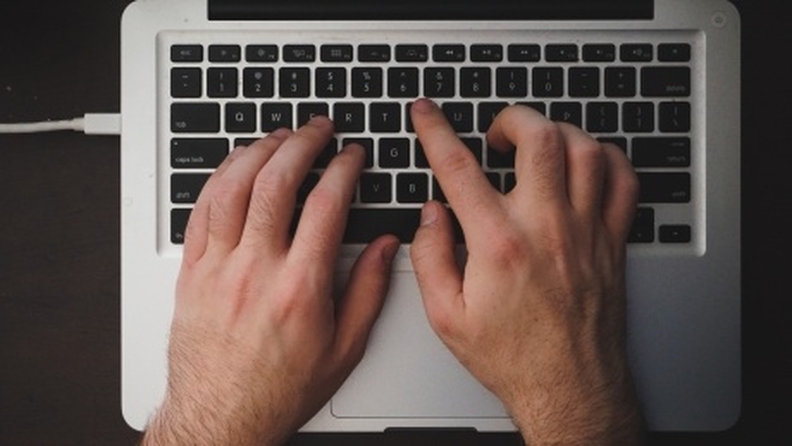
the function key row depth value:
591mm.
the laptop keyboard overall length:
274mm.
